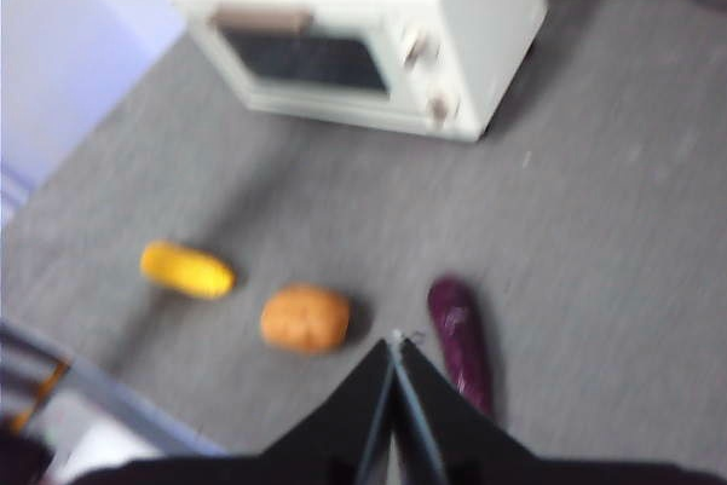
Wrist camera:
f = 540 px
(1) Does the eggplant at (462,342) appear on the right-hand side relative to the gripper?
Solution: Yes.
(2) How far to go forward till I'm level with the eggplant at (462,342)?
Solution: 0.283 meters ahead.
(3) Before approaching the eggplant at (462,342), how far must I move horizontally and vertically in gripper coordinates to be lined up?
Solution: You'd move 0.056 meters to the right and 0.170 meters down.
